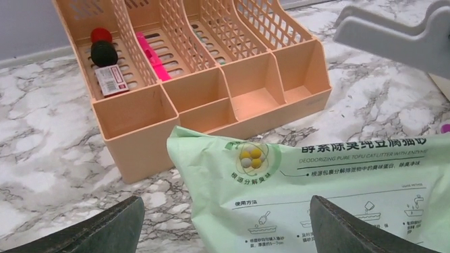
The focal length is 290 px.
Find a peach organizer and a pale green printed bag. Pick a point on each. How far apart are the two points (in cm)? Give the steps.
Peach organizer: at (252, 75), depth ≈ 42.6 cm
Pale green printed bag: at (395, 180), depth ≈ 25.9 cm
Gap across the image ≈ 18.8 cm
Depth gap = 42.6 − 25.9 = 16.7 cm
Distance = √(gap across the image² + depth gap²) = √(18.8² + 16.7²) = 25.1 cm
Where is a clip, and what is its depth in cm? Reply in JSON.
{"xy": [417, 45], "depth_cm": 20.6}
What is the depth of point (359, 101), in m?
0.49
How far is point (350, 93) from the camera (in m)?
0.50
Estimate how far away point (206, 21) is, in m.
0.57
